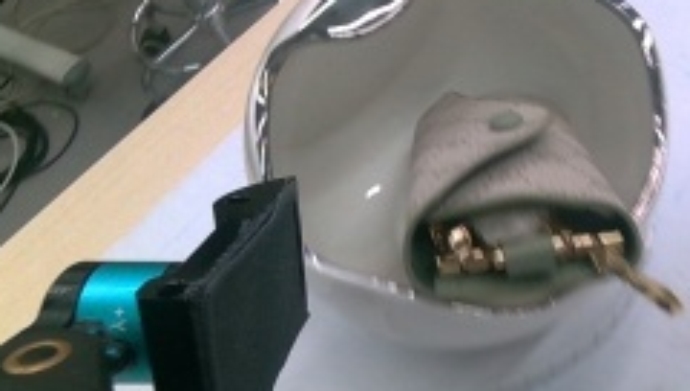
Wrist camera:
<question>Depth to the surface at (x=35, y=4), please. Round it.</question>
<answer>About 66 inches.</answer>
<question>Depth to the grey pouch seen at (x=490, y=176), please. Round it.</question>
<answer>About 6 inches.</answer>
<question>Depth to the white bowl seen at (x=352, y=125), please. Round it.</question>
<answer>About 9 inches.</answer>
